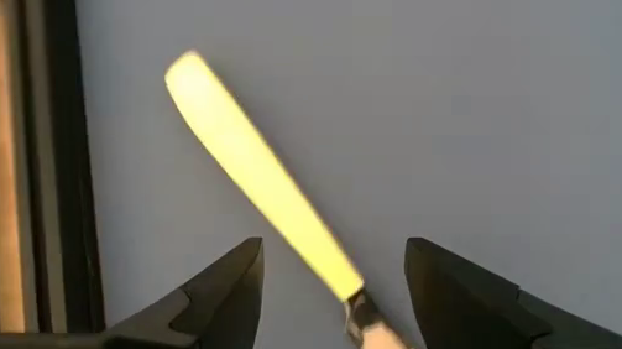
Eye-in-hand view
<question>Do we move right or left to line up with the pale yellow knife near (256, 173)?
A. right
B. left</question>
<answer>B. left</answer>
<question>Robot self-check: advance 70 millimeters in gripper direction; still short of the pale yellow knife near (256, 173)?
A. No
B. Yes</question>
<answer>A. No</answer>
